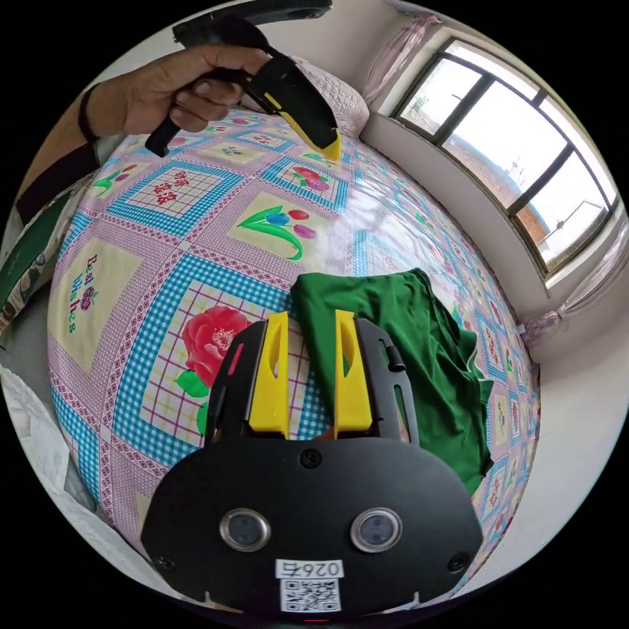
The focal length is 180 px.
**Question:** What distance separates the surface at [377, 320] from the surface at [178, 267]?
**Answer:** 32.6 cm

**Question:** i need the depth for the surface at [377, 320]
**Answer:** 30.0 cm

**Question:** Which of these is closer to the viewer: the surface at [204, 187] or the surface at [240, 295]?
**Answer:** the surface at [240, 295]

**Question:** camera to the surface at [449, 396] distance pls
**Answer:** 31.3 cm

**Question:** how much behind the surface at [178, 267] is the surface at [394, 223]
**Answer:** 35.9 cm

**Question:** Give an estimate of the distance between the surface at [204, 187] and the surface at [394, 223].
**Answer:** 59.7 cm

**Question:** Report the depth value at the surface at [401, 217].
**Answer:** 64.2 cm

